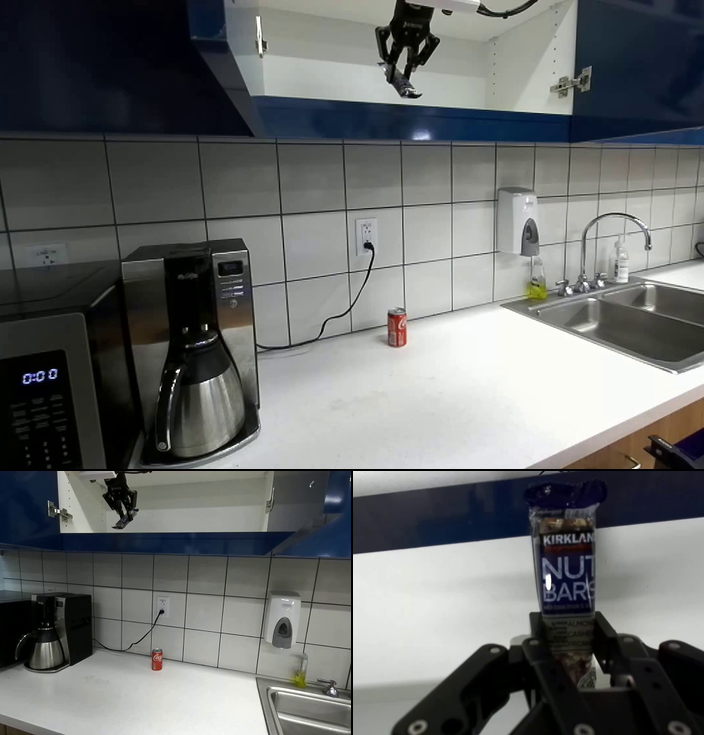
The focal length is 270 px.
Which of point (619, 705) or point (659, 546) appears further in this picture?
point (659, 546)

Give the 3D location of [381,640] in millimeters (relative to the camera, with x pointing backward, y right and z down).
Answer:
(-270, -153, 38)

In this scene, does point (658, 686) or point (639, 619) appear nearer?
point (658, 686)

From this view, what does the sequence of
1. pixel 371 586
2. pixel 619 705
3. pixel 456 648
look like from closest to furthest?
pixel 619 705
pixel 371 586
pixel 456 648

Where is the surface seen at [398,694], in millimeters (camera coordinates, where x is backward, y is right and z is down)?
(-401, -198, 140)

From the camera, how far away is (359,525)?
0.194m

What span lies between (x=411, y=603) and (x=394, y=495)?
0.090 m

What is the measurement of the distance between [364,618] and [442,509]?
125 mm

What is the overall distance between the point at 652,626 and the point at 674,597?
0.164 ft

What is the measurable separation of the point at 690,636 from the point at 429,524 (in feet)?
0.963

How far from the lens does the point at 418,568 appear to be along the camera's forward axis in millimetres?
193

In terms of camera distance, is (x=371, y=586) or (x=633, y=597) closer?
(x=371, y=586)

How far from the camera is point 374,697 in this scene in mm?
405

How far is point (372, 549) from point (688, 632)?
314 mm

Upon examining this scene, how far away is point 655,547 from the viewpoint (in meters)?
0.195

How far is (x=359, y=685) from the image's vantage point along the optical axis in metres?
0.365

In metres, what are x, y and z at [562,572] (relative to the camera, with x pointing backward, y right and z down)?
(-0.141, 0.018, -0.016)

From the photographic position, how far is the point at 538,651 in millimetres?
118

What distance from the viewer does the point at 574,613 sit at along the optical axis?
0.148 m

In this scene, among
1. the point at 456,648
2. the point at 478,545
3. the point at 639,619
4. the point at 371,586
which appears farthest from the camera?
the point at 456,648

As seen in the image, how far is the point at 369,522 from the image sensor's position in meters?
0.196

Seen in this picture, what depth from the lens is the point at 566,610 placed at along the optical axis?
147 mm
